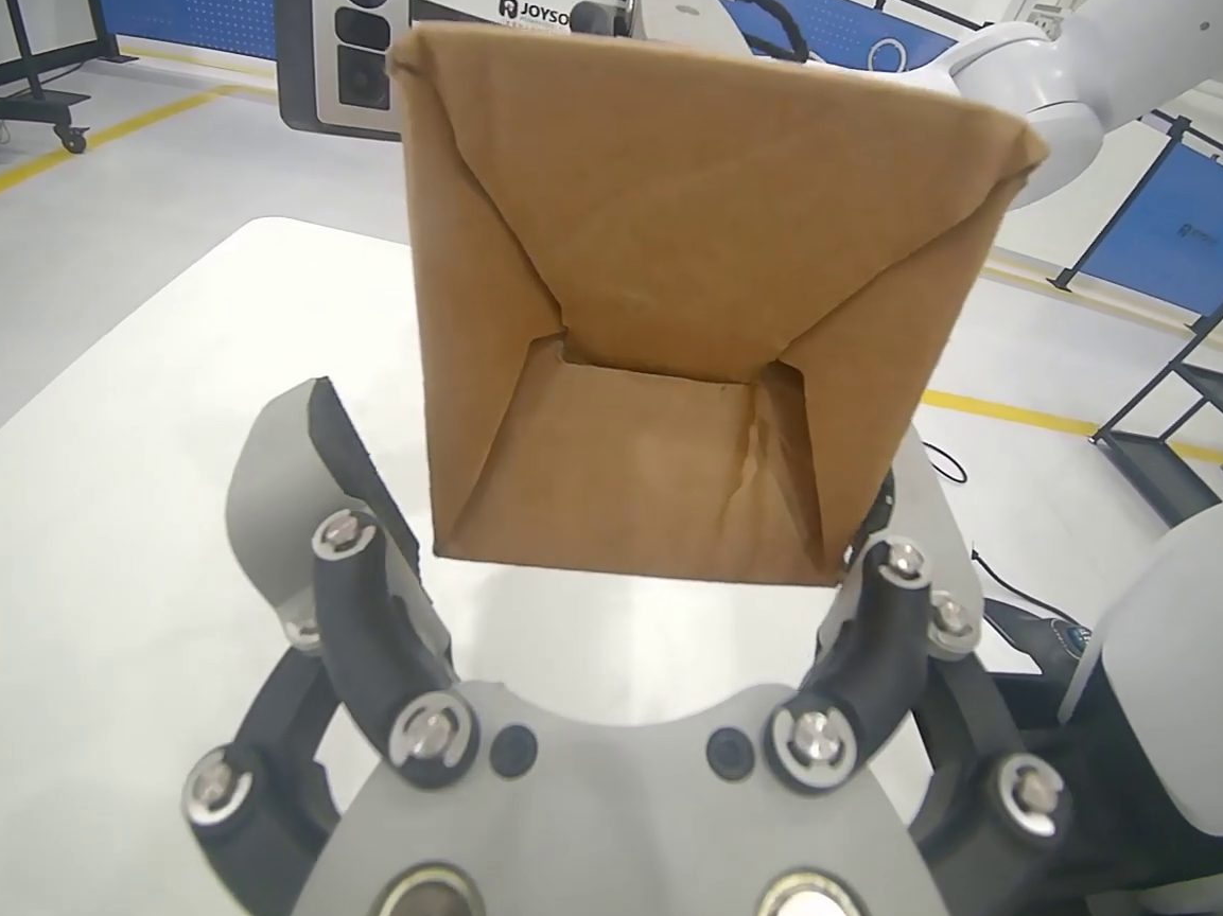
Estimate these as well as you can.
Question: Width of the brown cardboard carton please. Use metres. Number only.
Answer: 0.085

